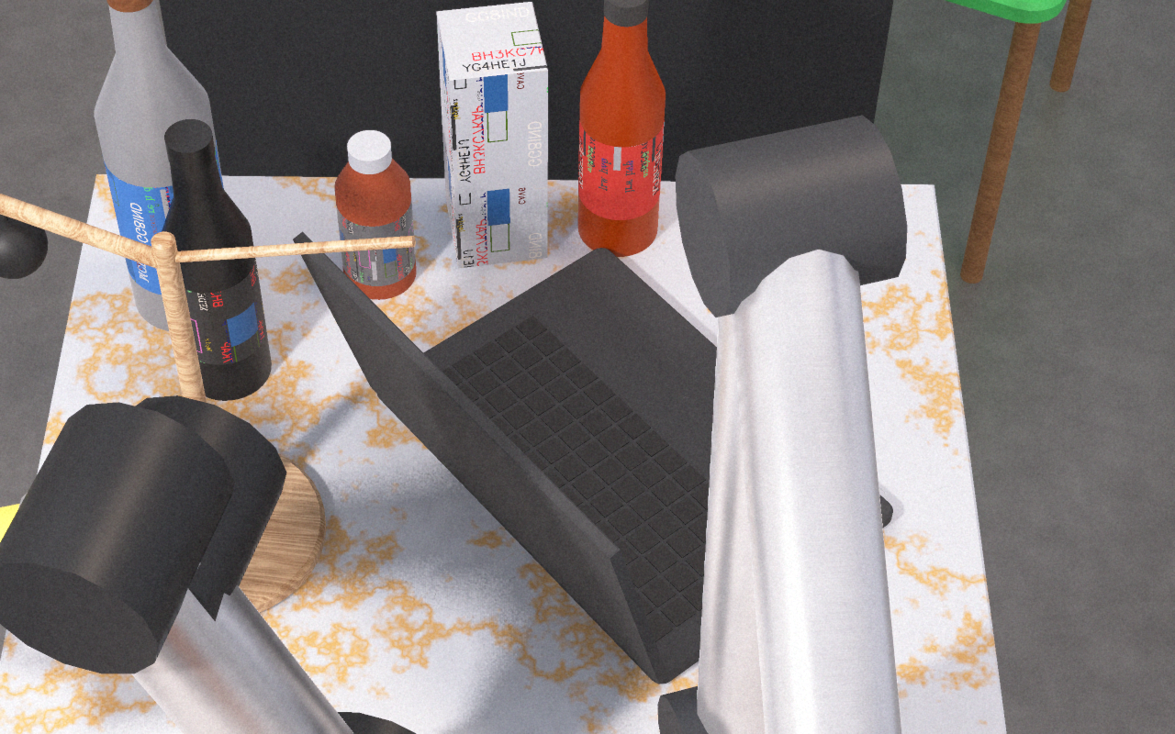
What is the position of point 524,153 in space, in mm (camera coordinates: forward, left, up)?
(1551, 44, 149)

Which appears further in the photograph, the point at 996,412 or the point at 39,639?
the point at 996,412

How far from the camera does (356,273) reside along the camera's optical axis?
1597mm

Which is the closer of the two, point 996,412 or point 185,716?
point 185,716

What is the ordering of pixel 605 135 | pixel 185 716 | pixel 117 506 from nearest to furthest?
pixel 117 506, pixel 185 716, pixel 605 135

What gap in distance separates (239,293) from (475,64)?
0.221 meters

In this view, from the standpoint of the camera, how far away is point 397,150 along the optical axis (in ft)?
7.021

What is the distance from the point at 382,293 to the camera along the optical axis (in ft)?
5.274

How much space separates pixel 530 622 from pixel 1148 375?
4.727 feet

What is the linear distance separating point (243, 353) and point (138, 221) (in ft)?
0.375

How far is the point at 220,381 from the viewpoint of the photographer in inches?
60.43

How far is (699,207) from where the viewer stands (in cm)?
94.6

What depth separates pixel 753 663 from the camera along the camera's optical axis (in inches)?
45.49

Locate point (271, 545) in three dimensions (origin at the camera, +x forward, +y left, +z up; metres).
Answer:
(1.459, 0.208, -0.118)

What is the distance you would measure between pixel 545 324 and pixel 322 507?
8.63 inches

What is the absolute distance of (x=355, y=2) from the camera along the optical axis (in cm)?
199.4

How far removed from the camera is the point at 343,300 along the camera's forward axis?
1388 millimetres
